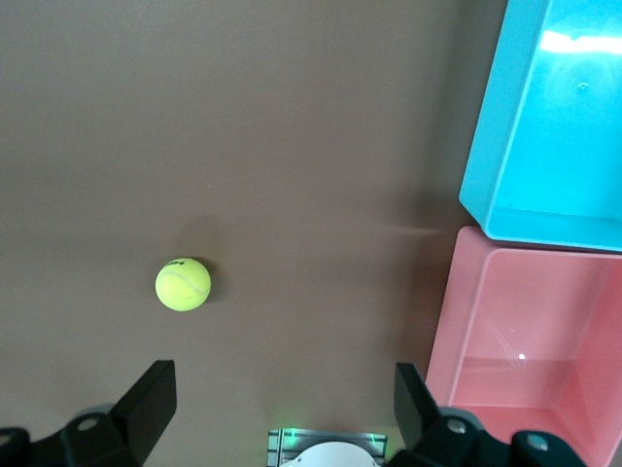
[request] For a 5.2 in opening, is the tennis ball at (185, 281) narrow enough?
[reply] Yep.
